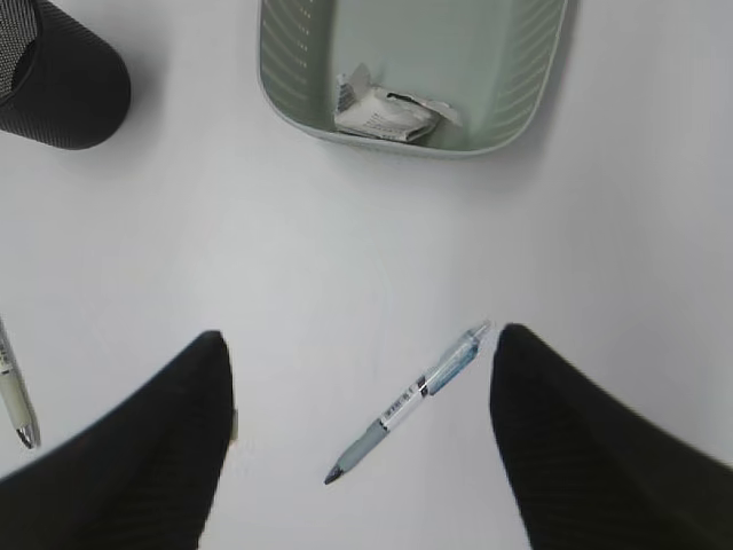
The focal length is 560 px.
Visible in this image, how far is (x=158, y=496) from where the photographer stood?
8.3 centimetres

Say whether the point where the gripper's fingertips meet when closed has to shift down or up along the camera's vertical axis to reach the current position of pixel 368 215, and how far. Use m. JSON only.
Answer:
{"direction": "up", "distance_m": 0.051}

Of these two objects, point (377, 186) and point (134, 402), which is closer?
point (134, 402)

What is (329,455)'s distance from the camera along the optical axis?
377 millimetres

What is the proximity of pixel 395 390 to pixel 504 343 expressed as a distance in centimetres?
27.2

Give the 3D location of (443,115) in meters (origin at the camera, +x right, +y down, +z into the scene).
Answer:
(0.049, -0.090, 0.364)

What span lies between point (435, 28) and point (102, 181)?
243 millimetres

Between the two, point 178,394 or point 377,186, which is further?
point 377,186

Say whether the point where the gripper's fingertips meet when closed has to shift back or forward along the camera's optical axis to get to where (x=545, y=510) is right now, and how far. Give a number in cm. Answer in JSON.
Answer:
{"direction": "back", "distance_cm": 2.8}

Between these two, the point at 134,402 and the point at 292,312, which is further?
the point at 292,312

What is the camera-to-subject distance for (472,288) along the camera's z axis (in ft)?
1.21

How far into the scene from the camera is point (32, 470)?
2.81 inches

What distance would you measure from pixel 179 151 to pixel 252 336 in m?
0.13

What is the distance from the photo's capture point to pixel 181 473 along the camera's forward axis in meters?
0.09

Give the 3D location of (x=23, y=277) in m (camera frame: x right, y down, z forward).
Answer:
(-0.233, 0.016, 0.383)

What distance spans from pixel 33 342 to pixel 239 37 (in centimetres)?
24.7

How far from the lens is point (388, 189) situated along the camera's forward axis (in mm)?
370

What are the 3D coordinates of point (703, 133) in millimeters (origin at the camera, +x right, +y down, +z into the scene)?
(212, -77, 359)

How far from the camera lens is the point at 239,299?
0.38m

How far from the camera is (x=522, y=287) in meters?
0.37

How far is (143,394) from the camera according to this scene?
0.09m

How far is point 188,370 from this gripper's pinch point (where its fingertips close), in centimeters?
3.8

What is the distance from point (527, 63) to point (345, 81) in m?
0.11

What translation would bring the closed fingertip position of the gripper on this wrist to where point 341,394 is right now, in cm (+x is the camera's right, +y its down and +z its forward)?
(-1.7, 6.8, 25.4)
